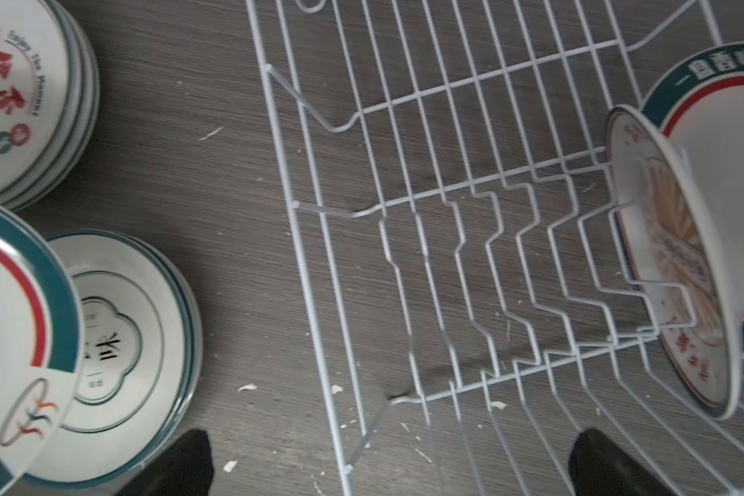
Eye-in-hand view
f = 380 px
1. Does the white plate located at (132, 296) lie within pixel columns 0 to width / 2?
yes
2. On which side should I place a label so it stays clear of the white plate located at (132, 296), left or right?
right
